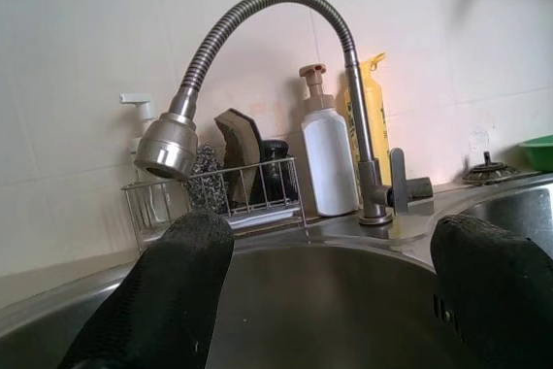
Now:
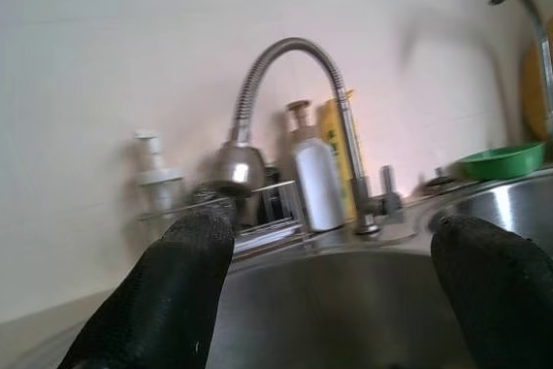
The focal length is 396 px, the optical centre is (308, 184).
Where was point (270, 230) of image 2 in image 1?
[265, 211]
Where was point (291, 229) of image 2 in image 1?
[288, 212]
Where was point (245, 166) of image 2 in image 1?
[178, 145]
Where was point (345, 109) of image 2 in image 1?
[357, 76]
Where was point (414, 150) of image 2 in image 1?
[461, 129]
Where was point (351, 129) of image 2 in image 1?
[365, 101]
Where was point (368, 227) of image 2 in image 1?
[377, 219]
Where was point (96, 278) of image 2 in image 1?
[92, 242]
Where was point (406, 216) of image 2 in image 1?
[434, 207]
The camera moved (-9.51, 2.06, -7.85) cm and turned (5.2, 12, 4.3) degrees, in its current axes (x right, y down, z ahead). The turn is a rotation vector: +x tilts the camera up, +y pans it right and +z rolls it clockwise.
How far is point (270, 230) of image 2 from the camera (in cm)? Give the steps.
Match in image 1: (265, 211)
Lens distortion: small
With the camera's turn undone = (265, 211) rotated by (-5.2, -12, -4.3) degrees = (181, 256)
Shift in x = 181 − 270 = -89 px
Pixels from centre = 181 − 308 = -127 px
Depth = (focal length × move right − pixels from centre × move ahead) ÷ shift = (396 × (-9.51) − (-127) × (-7.85)) ÷ (-89) = (-3765.96 − 996.95) ÷ (-89) = -4762.91 ÷ (-89) = 53.5 cm
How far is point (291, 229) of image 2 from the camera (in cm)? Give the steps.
Match in image 1: (288, 212)
Lens distortion: small
With the camera's turn undone = (288, 212) rotated by (-5.2, -12, -4.3) degrees = (206, 255)
Shift in x = 206 − 291 = -85 px
Pixels from centre = 206 − 308 = -102 px
Depth = (focal length × move right − pixels from centre × move ahead) ÷ shift = (396 × (-9.51) − (-102) × (-7.85)) ÷ (-85) = (-3765.96 − 800.7) ÷ (-85) = -4566.66 ÷ (-85) = 53.7 cm
